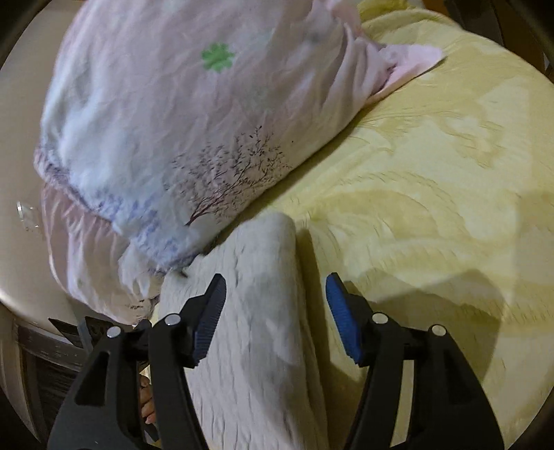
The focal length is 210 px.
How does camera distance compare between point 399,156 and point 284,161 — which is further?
point 284,161

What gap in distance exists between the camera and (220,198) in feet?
0.66

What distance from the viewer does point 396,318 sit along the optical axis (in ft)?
0.34

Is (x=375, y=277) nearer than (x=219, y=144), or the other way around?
(x=375, y=277)

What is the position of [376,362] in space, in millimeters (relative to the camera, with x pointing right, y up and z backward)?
(33, -44, -54)

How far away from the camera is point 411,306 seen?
10.1 centimetres

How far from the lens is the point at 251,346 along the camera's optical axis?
0.423ft

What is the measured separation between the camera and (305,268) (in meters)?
0.17

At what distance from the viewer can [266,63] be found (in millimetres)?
117

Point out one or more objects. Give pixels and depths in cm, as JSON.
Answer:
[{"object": "folded knit garment", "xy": [263, 312], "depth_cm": 13.8}]

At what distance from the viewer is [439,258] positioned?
96 mm

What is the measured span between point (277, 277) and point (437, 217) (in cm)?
11.4

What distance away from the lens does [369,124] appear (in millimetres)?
158

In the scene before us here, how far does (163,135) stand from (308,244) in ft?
0.49

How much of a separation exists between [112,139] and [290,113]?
0.17 m

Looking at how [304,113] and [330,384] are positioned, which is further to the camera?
[304,113]

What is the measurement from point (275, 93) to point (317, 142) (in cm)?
5.9

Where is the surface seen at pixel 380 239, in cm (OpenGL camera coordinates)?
(6.8, -0.7, -12.9)
